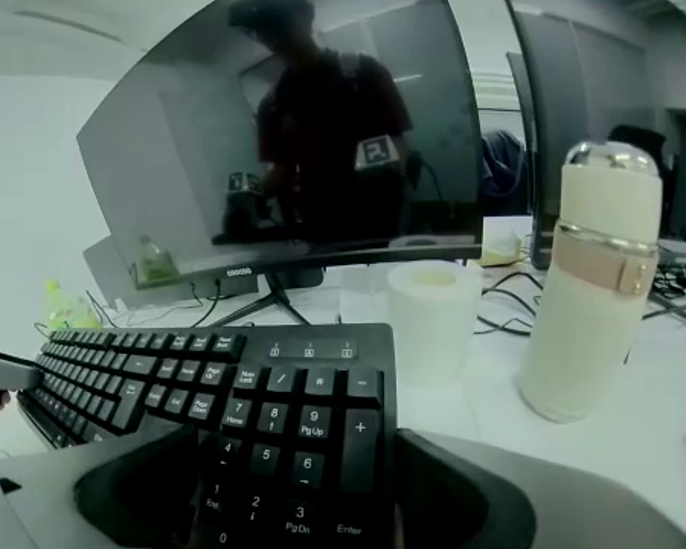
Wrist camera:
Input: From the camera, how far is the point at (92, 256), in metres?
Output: It's 0.485 m away.
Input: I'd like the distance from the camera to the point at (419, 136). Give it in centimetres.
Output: The point at (419, 136) sits about 21.5 cm away.
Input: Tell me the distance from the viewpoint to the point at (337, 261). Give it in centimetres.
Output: About 27.8 cm.
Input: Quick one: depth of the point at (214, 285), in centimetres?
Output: 50.4 cm.
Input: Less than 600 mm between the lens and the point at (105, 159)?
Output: Yes.
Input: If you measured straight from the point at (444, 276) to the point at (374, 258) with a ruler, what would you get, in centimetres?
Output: About 8.3 cm.
